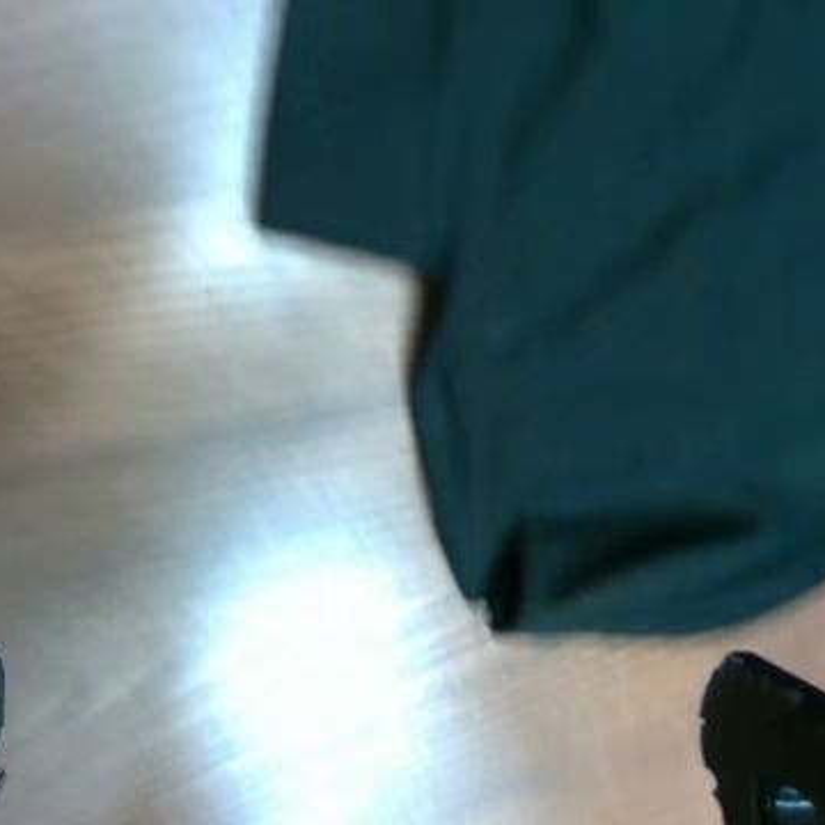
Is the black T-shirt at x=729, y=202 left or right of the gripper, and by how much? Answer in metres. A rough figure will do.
0.15 m to the right, more or less.
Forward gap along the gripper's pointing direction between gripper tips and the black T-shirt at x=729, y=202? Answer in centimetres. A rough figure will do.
Looks like 23 cm.
